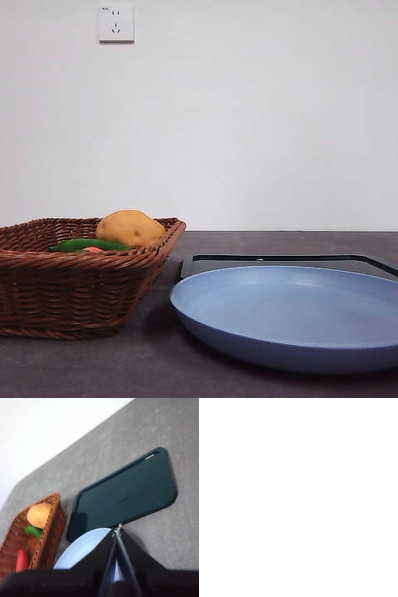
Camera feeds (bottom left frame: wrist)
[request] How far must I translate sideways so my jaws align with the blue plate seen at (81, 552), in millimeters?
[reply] With respect to the gripper tips, the lateral displacement of the blue plate seen at (81, 552) is 70 millimeters left.
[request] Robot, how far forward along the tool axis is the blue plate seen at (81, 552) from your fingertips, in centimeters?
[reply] Only counting the approach direction, the blue plate seen at (81, 552) is forward of the fingertip plane by 19.4 centimeters.
